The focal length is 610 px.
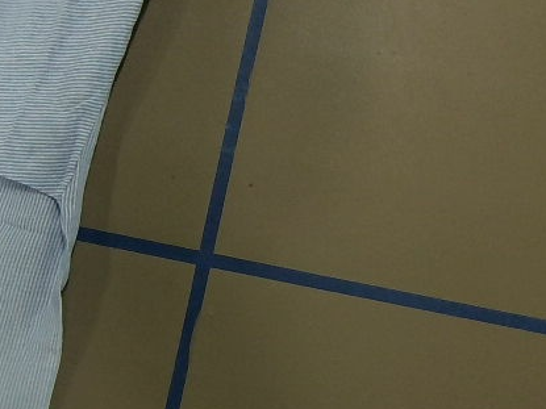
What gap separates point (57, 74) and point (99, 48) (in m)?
0.04

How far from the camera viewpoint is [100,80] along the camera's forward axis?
1.365 ft

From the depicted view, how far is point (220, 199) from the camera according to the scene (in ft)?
1.40

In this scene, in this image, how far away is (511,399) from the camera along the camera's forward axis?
1.370 feet

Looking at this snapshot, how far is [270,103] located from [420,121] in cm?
10.7

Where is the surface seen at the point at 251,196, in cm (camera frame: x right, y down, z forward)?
(-1.5, -0.5, 42.6)

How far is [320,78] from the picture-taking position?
1.422 ft

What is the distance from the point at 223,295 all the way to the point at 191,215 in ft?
0.20

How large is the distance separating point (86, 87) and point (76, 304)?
0.15 metres

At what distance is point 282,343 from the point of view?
418 millimetres

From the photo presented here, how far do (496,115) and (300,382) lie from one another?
233mm

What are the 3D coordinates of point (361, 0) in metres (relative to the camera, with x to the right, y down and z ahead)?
(0.063, -0.145, 0.439)

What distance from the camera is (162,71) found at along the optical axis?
1.417 ft

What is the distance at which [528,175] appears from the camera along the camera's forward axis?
431 millimetres

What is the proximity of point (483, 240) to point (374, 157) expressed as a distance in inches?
3.77

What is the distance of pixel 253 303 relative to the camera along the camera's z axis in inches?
16.54

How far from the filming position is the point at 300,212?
1.397ft

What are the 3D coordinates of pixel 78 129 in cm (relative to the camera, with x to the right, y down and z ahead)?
(-13.3, -5.1, 41.5)
